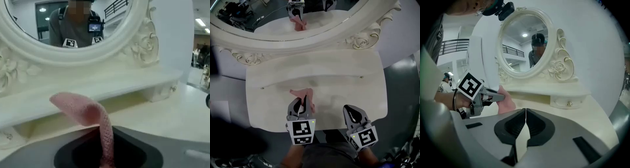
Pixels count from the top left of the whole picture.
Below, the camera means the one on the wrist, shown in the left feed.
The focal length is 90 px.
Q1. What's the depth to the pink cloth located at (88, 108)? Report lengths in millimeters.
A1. 98

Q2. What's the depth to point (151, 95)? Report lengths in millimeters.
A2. 274

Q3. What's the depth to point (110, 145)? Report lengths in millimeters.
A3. 83

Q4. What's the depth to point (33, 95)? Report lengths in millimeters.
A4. 194

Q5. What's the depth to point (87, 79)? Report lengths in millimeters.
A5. 270

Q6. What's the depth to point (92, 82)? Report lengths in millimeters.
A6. 259

